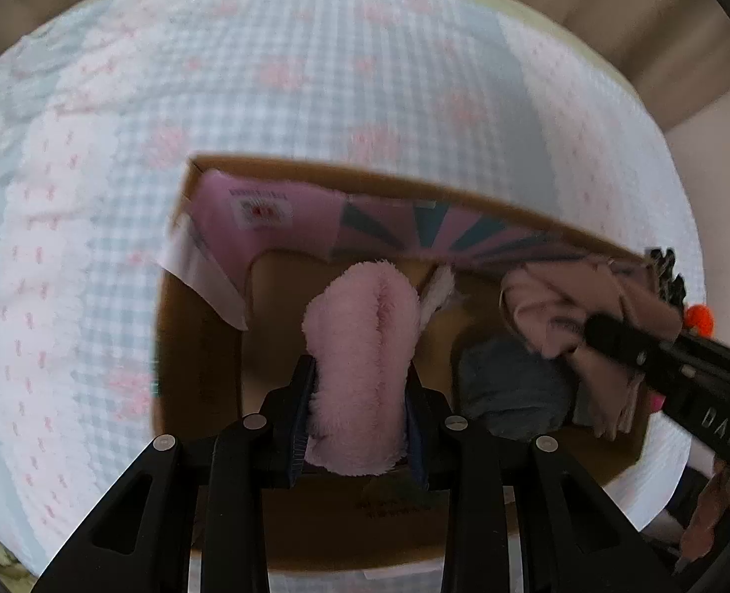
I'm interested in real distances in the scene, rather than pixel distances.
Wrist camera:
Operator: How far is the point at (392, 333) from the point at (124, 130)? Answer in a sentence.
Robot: I'd say 27.5 cm.
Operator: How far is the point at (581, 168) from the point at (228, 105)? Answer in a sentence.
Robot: I'd say 37.6 cm.
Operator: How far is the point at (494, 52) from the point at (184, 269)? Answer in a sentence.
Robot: I'd say 40.6 cm.
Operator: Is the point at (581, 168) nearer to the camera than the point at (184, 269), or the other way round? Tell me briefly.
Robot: Closer: the point at (184, 269)
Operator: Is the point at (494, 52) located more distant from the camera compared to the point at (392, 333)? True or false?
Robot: true
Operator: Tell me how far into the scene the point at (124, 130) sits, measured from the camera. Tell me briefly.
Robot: Maybe 17.2 cm.
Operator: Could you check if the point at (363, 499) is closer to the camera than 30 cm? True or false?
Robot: true
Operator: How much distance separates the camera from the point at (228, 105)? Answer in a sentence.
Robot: The point at (228, 105) sits about 19.5 cm away.
